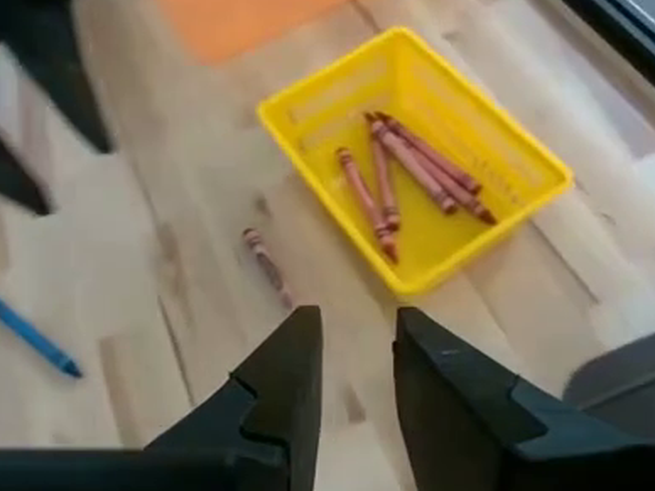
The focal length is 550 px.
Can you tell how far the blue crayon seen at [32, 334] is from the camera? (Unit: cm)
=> 33.3 cm
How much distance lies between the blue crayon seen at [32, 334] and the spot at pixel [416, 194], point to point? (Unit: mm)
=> 254 mm
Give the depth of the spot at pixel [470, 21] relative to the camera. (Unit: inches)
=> 16.7 in
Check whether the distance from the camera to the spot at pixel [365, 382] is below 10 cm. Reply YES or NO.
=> NO
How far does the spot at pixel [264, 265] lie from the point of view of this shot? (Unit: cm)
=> 34.1 cm
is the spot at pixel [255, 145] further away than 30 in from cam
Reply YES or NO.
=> NO
